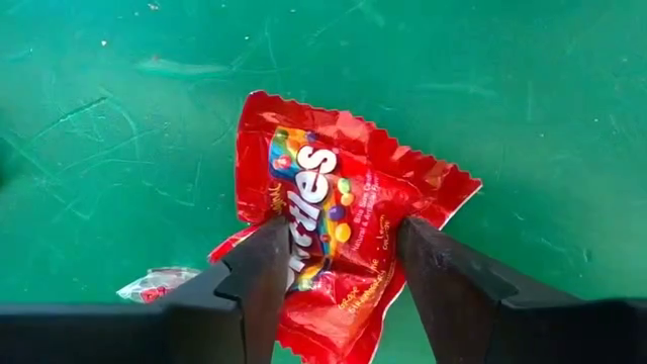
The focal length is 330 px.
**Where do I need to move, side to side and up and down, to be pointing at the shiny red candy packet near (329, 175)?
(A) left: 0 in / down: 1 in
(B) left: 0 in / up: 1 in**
B

